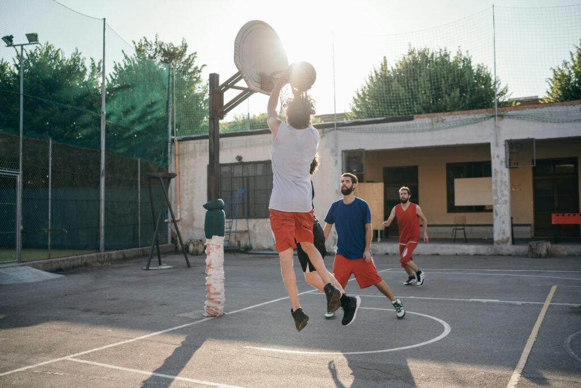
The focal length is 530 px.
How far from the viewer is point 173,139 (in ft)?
74.5

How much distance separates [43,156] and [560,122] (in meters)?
15.9

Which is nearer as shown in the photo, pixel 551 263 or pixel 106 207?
pixel 551 263

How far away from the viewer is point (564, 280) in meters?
11.3

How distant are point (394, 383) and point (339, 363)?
0.80 metres

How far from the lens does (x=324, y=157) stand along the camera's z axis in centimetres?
2020

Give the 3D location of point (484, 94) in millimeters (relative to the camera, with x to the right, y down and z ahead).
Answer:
(10283, -5270, 28047)

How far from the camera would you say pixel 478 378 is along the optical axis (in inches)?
185

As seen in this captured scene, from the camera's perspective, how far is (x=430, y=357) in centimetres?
543

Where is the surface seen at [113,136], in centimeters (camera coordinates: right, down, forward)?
(-591, -191, 1762)

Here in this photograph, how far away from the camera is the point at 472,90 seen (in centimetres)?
2759

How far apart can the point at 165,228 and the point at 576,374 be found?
61.5ft

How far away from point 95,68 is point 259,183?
7.68m

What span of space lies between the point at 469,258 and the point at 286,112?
14361 millimetres

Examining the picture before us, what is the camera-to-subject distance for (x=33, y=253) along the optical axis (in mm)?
15367

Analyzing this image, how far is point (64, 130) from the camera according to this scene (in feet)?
50.3

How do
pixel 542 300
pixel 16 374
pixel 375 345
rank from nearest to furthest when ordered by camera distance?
1. pixel 16 374
2. pixel 375 345
3. pixel 542 300

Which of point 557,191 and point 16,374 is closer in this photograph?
point 16,374

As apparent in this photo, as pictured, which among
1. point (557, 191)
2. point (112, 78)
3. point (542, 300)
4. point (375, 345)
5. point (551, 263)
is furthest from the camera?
point (557, 191)

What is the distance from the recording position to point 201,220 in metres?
22.4

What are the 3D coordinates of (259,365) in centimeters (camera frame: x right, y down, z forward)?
(-31, 170, 525)

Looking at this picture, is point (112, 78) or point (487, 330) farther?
point (112, 78)

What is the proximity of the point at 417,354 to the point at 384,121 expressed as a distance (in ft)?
47.8
